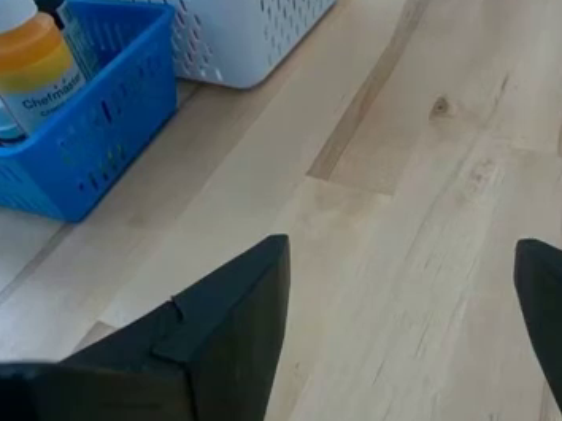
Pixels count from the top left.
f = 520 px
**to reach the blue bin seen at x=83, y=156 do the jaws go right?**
nope

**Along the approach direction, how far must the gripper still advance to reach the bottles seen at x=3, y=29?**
10.7 cm

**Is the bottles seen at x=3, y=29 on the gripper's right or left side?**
left

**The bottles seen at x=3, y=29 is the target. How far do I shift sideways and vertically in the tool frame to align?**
left: 14.7 cm / up: 3.9 cm

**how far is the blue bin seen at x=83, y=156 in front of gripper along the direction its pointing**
11.2 cm

